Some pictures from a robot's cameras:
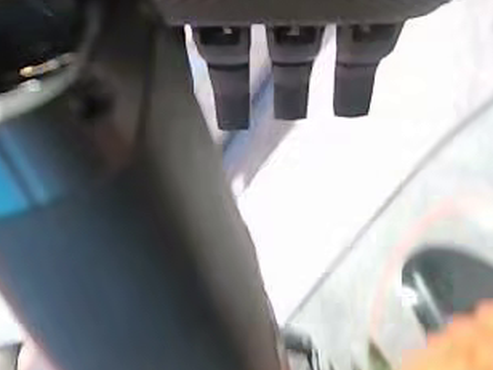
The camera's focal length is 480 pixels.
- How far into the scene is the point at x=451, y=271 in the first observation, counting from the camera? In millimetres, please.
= 328
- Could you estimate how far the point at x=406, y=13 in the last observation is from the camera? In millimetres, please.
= 74
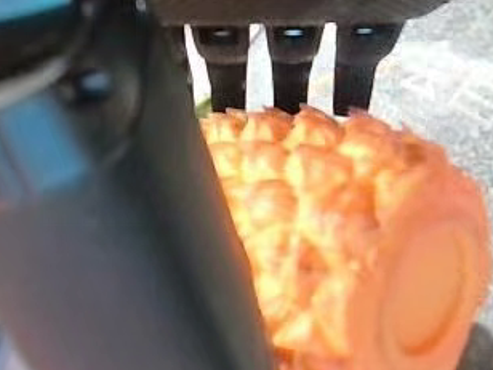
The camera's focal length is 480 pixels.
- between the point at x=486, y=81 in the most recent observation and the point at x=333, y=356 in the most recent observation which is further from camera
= point at x=486, y=81 in the most recent observation
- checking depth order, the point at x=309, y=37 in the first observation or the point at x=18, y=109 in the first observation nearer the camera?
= point at x=18, y=109 in the first observation
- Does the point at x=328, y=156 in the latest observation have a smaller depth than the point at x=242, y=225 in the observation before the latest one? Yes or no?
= no
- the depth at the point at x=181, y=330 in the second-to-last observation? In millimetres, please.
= 58
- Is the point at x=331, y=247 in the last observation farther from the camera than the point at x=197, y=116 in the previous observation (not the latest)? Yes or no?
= yes
